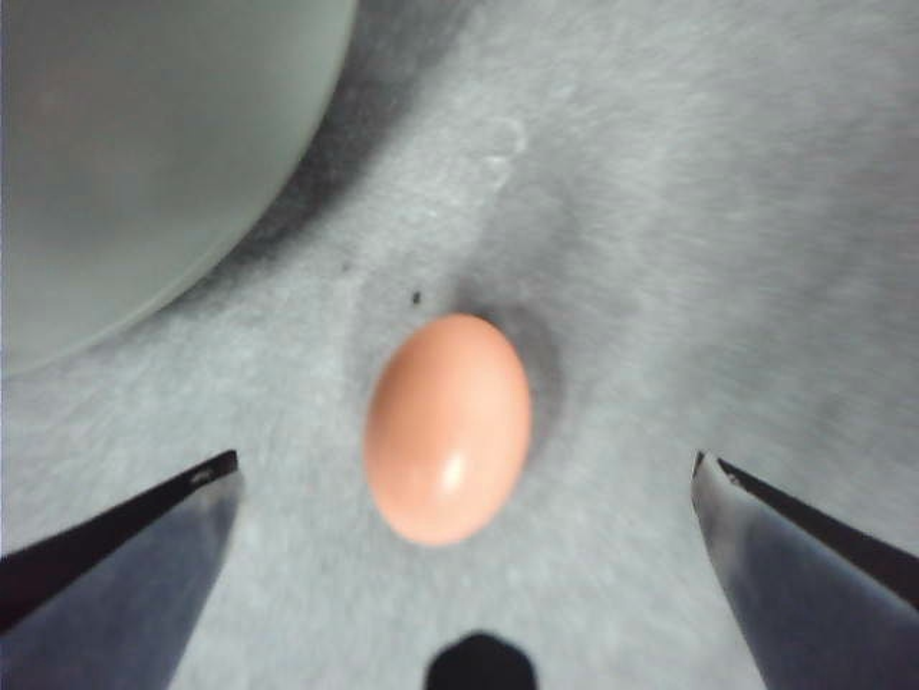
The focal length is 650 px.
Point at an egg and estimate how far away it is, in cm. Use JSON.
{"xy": [448, 416], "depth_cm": 15.8}
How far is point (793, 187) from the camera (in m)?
0.190
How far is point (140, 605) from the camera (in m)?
0.095
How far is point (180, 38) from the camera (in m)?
0.142
